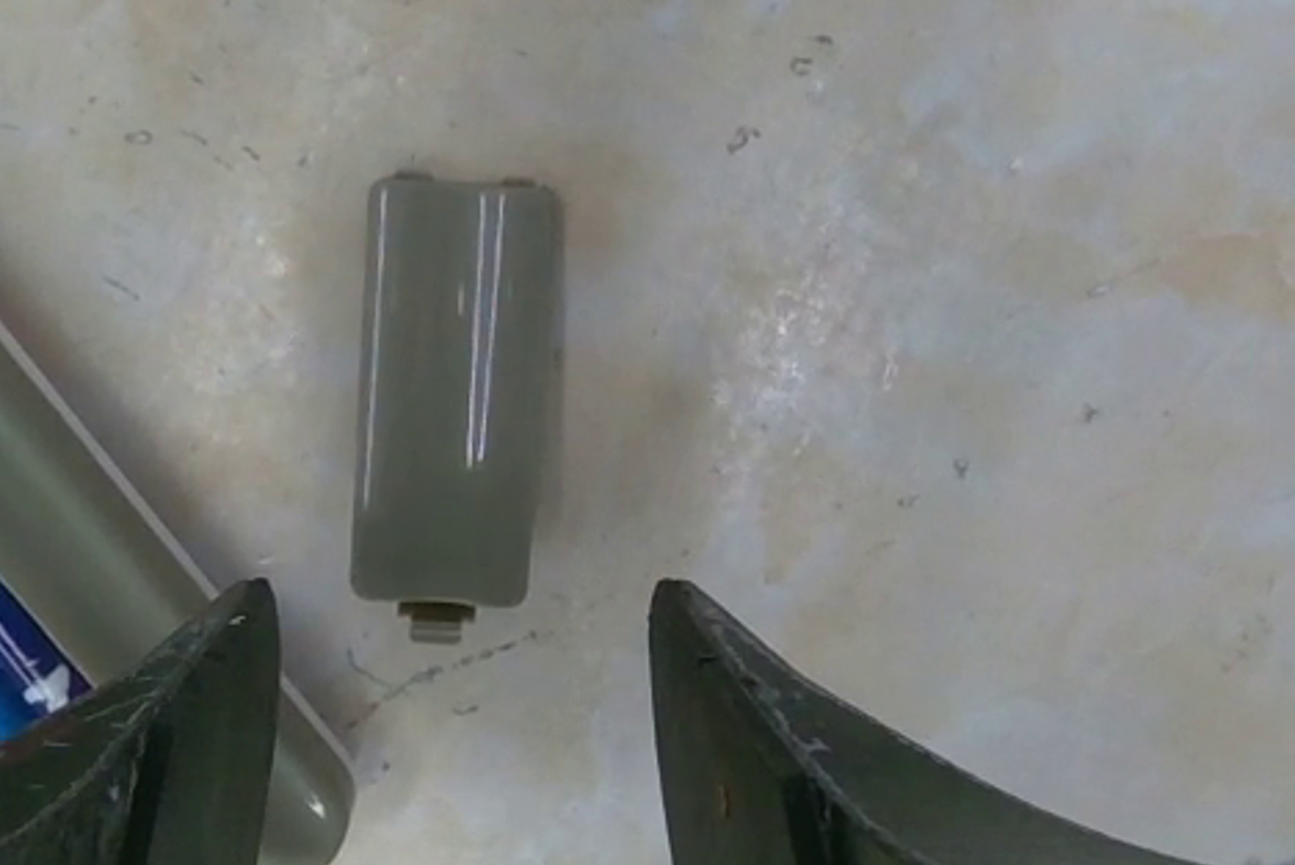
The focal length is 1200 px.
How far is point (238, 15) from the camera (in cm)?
14.7
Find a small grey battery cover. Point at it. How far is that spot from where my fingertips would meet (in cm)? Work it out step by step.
Where the fingertips would meet: pixel (465, 604), depth ≈ 14.9 cm
Small grey battery cover: pixel (459, 236), depth ≈ 15.4 cm
Ahead = object depth - fingertip depth = 15.4 - 14.9 = 0.5 cm
Right of the fingertips ≈ -0.1 cm
Down from the fingertips ≈ -4.7 cm
Total distance = sqrt(ahead^2 + right^2 + down^2) = sqrt(0.5^2 + (-0.1)^2 + (-4.7)^2) = 4.7 cm
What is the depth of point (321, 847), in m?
0.165
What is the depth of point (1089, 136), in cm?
15.0
